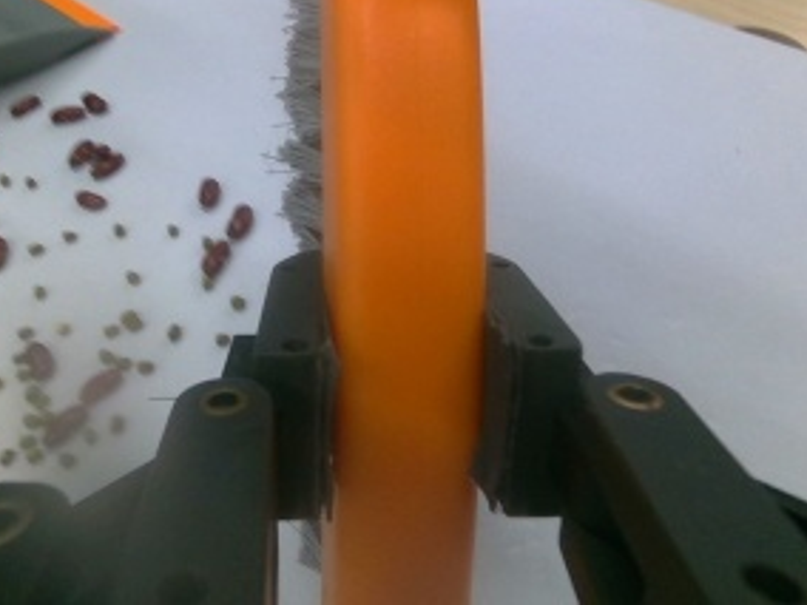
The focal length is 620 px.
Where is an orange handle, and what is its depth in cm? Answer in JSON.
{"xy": [404, 242], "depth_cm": 8.0}
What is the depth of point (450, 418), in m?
0.082
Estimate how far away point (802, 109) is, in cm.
26.9
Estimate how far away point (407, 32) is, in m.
0.080
